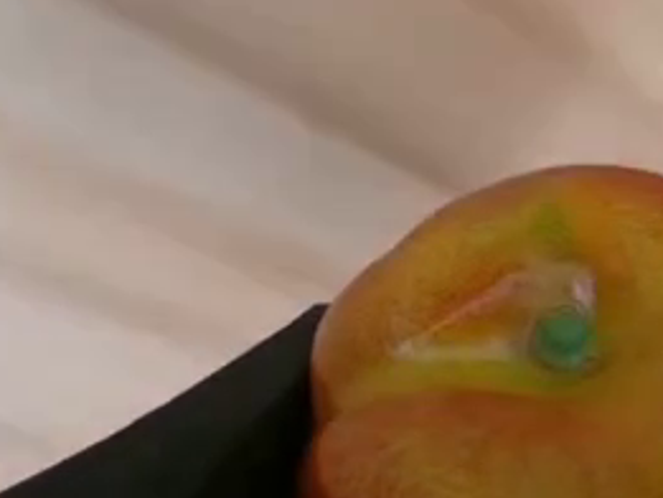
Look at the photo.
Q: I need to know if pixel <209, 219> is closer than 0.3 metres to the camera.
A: Yes.
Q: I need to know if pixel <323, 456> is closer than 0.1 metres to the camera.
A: Yes.
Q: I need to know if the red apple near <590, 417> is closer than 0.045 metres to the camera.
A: No.
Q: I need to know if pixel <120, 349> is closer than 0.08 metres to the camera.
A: No.
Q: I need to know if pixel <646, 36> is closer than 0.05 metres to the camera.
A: No.
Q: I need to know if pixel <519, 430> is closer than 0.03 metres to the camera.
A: No.
